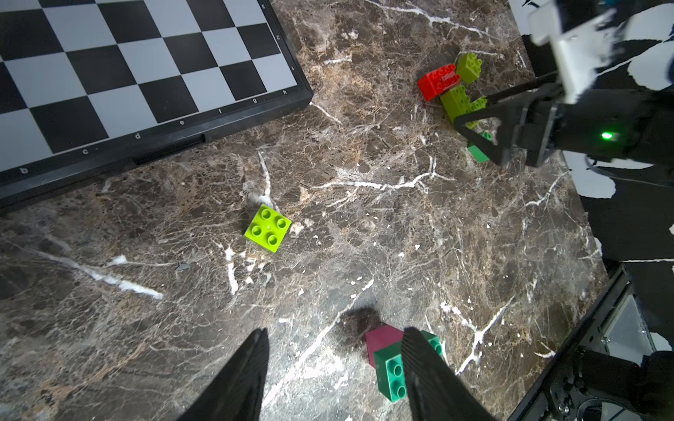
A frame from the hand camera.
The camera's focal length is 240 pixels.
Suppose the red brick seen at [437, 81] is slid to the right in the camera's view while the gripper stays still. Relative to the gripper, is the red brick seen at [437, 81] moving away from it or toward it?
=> away from it
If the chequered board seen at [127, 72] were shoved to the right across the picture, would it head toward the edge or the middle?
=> the middle
